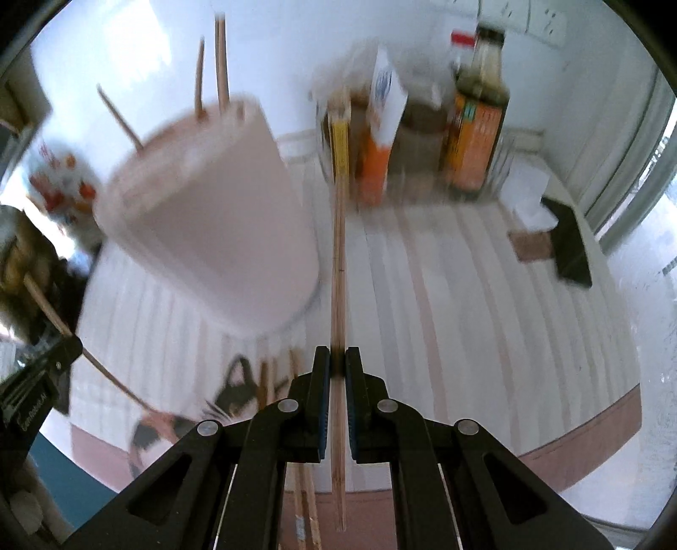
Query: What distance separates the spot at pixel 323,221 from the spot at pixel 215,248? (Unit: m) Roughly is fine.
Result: Approximately 0.20 m.
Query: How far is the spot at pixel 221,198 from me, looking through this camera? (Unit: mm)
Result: I'd say 136 mm.
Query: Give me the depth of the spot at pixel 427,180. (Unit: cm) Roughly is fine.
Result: I'd estimate 30 cm.
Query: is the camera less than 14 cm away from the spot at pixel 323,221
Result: nope
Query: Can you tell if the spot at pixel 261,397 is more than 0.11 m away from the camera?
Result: yep
